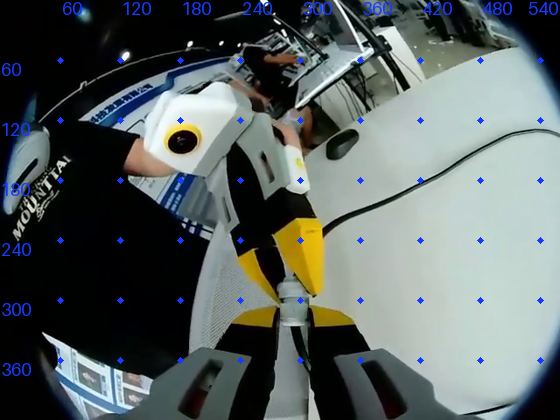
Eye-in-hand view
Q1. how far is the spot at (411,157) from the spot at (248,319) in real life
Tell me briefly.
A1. They're about 13.0 inches apart.

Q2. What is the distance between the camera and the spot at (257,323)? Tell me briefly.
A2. The spot at (257,323) sits about 3.2 inches away.

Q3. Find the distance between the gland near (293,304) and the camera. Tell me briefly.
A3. 4.1 inches from the camera.

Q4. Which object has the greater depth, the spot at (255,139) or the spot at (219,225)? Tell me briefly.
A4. That would be the spot at (219,225).

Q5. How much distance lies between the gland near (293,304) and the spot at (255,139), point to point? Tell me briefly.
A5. roughly 4.5 inches

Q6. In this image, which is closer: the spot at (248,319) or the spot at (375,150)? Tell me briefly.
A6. The spot at (248,319) is closer to the camera.

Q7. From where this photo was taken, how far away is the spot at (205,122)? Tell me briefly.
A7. The depth is 4.0 inches.

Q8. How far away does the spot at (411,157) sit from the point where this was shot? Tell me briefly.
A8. Approximately 10.1 inches.

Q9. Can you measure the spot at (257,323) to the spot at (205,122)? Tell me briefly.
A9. About 4.8 inches.

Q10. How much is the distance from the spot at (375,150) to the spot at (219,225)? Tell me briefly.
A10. Close to 13.7 inches.

